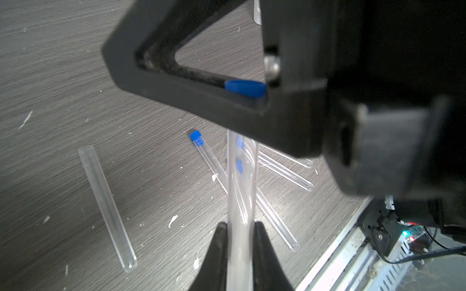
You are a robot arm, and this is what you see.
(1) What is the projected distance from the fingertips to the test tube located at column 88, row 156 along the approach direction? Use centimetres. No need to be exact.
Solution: 11 cm
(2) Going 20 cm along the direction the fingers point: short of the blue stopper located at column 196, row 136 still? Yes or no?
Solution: no
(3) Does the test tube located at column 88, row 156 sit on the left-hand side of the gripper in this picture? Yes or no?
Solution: yes
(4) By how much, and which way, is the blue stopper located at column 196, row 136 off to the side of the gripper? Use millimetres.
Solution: left by 57 mm
